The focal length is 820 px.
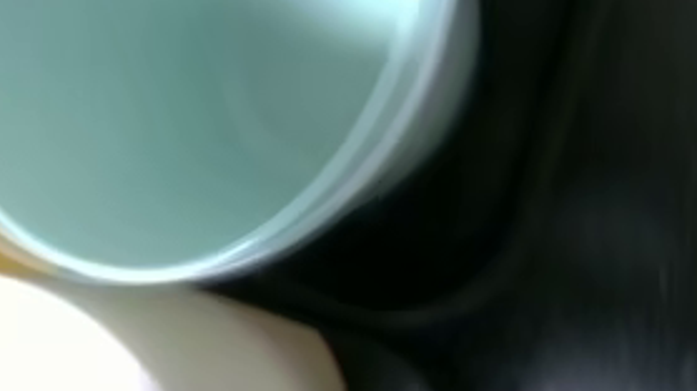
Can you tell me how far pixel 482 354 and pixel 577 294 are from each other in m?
0.022

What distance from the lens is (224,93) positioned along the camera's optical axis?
0.161m

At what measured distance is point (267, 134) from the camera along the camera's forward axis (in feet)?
0.538

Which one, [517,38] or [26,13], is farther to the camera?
[517,38]

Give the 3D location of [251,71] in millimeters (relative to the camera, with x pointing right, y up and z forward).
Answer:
(-19, 24, 164)

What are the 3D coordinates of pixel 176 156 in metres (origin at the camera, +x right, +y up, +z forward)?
(-0.030, 0.007, 0.143)

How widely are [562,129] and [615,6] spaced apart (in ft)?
0.078

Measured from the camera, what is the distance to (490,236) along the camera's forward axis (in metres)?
0.170

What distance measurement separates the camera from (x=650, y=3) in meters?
0.161

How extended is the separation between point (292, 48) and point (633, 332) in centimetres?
8.6

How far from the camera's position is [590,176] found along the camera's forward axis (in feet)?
0.539

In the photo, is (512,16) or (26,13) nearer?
(26,13)

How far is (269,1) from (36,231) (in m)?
0.077

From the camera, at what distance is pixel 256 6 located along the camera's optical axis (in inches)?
6.41

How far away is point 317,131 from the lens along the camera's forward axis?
16.4 cm

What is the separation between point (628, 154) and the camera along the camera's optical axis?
16.2 cm
